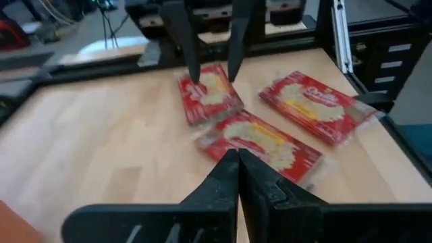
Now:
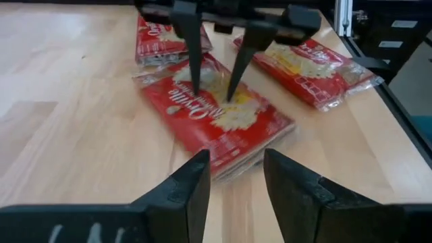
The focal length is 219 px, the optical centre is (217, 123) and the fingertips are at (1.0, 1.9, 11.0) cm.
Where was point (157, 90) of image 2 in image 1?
[215, 147]
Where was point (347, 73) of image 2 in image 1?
[354, 112]
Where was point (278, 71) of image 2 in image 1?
[299, 119]
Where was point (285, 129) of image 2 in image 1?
[317, 163]
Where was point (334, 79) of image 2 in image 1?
[344, 120]
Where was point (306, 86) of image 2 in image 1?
[324, 129]
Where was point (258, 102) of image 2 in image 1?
[292, 143]
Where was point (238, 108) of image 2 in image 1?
[279, 151]
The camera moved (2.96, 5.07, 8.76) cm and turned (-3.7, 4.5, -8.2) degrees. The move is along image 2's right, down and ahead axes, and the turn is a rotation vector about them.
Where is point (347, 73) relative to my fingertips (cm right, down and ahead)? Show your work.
Match in image 1: (354, 112)
Lens distortion: small
Corrected for the turn = (354, 112) rotated by (3.7, -4.5, 8.2) degrees = (333, 116)
Shift in y = 116 − 73 = 43 px
Pixels from centre = 116 − 123 = -7 px
Depth = (focal length × move down − pixels from centre × move ahead) / shift = (219 × 5.07 − (-7) × 8.76) / 43 = (1110.33 − (-61.32)) / 43 = 1171.65 / 43 = 27.2 cm
Right of the camera ≈ 16.3 cm
Down from the camera ≈ -6.3 cm
From the fingertips = (right, down, depth) − fingertips = (16.3, -6.3, 27.2) − (1.0, 1.9, 11.0) = (15.3, -8.2, 16.2) cm
Between the fingers? no
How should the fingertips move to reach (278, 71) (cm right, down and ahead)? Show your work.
Match in image 1: (299, 119)
Lens distortion: small
Corrected for the turn = (299, 119) rotated by (3.7, -4.5, 8.2) degrees = (281, 115)
Shift in y = 115 − 71 = 44 px
Pixels from centre = 115 − 123 = -8 px
Depth = (focal length × move down − pixels from centre × move ahead) / shift = (219 × 5.07 − (-8) × 8.76) / 44 = (1110.33 − (-70.08)) / 44 = 1180.41 / 44 = 26.8 cm
Right of the camera = (x − centre x) × depth / focal length = (278 − 217) × 26.8 / 219 = 7.5 cm
Down from the camera = (y − centre y) × depth / focal length = (71 − 123) × 26.8 / 219 = -6.4 cm
From the fingertips = (right, down, depth) − fingertips = (7.5, -6.4, 26.8) − (1.0, 1.9, 11.0) = (6.5, -8.3, 15.8) cm
Between the fingers? no
